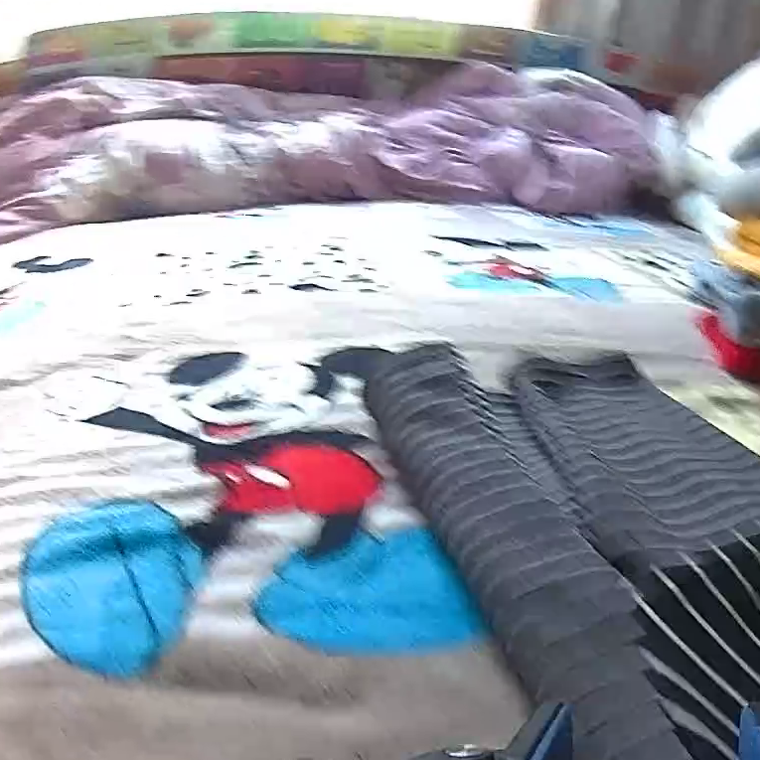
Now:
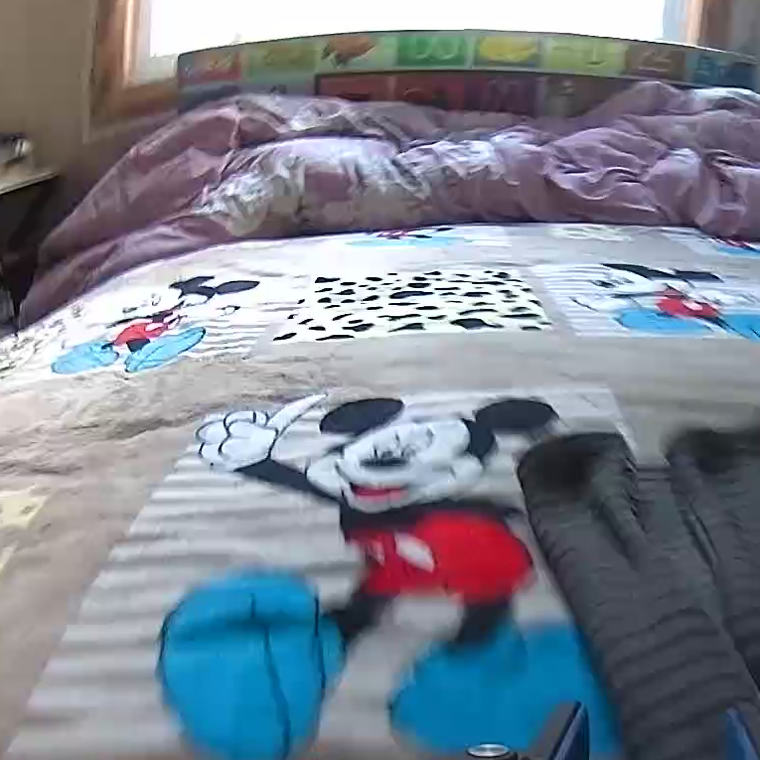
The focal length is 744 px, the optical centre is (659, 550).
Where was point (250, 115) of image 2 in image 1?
[91, 98]
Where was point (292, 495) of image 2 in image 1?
[144, 436]
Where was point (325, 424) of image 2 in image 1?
[171, 376]
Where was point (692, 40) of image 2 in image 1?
[529, 23]
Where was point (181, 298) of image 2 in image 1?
[23, 276]
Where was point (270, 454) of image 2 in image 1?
[120, 404]
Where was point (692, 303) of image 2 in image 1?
[521, 268]
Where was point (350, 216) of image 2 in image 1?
[185, 197]
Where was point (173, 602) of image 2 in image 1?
[32, 535]
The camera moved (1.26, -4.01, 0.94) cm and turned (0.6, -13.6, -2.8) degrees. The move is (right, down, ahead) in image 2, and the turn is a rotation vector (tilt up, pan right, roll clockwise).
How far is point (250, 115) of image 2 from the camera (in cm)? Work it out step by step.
Match in image 1: (91, 98)
Lens distortion: too large to triangulate
Depth ≈ 117.0 cm
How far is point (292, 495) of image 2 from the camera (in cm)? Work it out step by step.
Match in image 1: (144, 436)
Lens distortion: too large to triangulate
Depth ≈ 38.5 cm
